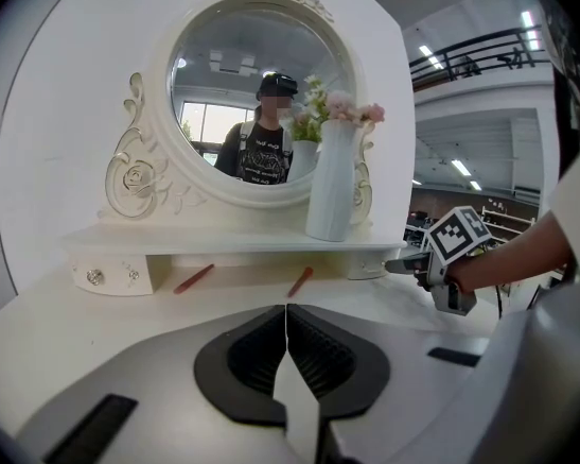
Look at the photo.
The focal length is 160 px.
The extra depth of the spot at pixel (x=431, y=218) over the spot at pixel (x=409, y=179) is 138.2 inches.
From where the picture was taken, the spot at pixel (x=418, y=204) is about 173.4 inches away.
The estimated depth of the spot at pixel (x=274, y=301) from the camera is 9.9 inches.
The camera's distance to the spot at pixel (x=183, y=217) comes out to 11.5 inches.
Comparing the spot at pixel (x=414, y=235) with the spot at pixel (x=336, y=185), the nearer to the camera is the spot at pixel (x=336, y=185).
